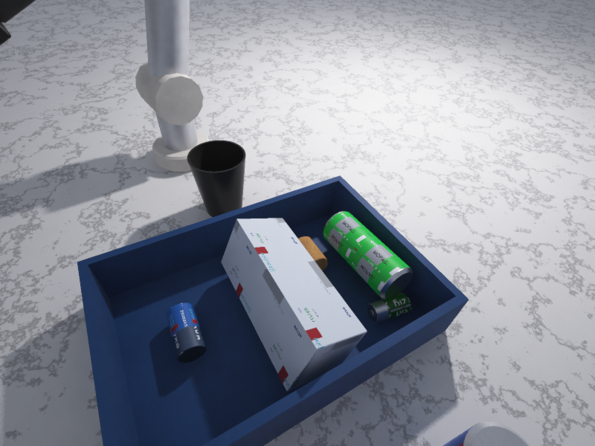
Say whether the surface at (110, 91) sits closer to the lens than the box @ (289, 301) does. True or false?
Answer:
False.
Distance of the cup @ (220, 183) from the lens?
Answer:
About 0.496 m.
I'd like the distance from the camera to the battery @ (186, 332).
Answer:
About 0.381 m.
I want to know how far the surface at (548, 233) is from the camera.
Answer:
About 0.572 m.
